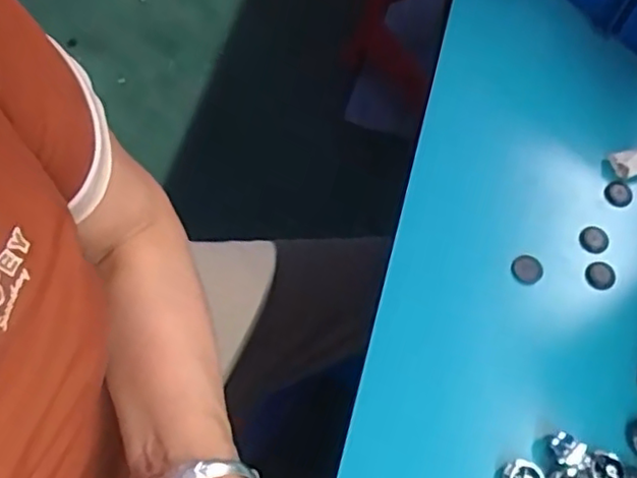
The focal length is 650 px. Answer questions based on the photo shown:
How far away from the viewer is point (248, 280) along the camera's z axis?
633mm

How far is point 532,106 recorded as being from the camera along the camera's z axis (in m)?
0.541

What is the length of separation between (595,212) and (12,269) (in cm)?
40.6

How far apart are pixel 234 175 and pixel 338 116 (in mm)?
285

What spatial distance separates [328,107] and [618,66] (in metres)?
0.904

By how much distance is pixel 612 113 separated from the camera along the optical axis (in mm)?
530

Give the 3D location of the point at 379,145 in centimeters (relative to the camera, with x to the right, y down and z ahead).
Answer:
(12.7, -19.6, 137.3)

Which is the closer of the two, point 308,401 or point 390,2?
point 308,401

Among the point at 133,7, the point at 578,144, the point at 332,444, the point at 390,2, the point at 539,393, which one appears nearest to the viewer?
the point at 539,393

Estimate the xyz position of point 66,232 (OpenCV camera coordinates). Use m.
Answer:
(-0.120, -0.003, 0.311)

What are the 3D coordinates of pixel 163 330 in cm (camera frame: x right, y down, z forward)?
(-8.9, 5.2, 37.3)

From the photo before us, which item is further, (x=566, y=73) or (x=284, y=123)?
(x=284, y=123)

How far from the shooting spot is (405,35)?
4.168 ft

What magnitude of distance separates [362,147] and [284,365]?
799 mm

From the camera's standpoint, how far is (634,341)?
17.92 inches

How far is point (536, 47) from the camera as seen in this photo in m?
0.555

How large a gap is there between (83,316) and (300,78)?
116.1 centimetres

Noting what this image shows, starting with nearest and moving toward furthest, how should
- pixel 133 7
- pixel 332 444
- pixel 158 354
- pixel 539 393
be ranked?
pixel 158 354
pixel 539 393
pixel 332 444
pixel 133 7

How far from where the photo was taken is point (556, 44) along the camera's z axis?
0.559m

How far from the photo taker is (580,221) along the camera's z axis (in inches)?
19.31

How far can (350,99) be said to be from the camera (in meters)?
1.381

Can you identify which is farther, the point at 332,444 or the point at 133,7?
the point at 133,7

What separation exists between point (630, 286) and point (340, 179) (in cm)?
99.7
